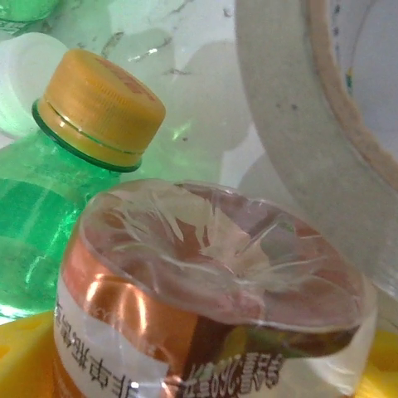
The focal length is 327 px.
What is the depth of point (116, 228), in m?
0.063
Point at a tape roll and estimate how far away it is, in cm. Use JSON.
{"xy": [314, 141], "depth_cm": 4.6}
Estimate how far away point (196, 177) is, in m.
0.110
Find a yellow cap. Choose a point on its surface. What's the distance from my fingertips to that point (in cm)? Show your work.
Where the fingertips would meet: pixel (184, 327), depth ≈ 9.3 cm
Yellow cap: pixel (101, 108), depth ≈ 7.4 cm
Ahead = object depth - fingertip depth = 7.4 - 9.3 = -1.9 cm
Right of the fingertips ≈ -1.9 cm
Down from the fingertips ≈ -5.7 cm
Distance = √(ahead² + right² + down²) = √((-1.9)² + (-1.9)² + (-5.7)²) = 6.3 cm
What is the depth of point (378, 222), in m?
0.043
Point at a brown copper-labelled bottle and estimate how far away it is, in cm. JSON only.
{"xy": [215, 258], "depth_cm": 6.3}
